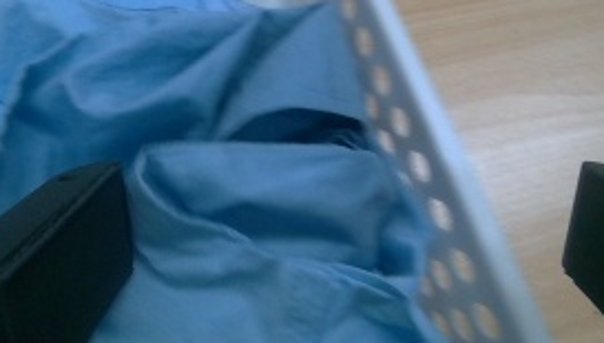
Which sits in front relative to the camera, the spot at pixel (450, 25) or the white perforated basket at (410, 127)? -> The white perforated basket at (410, 127).
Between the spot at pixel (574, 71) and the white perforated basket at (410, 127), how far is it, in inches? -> Approx. 5.1 in.
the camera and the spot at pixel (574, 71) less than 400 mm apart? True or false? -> True.
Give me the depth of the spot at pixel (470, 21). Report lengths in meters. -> Approx. 0.219 m.
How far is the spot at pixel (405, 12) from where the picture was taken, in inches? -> Approx. 8.7 in.
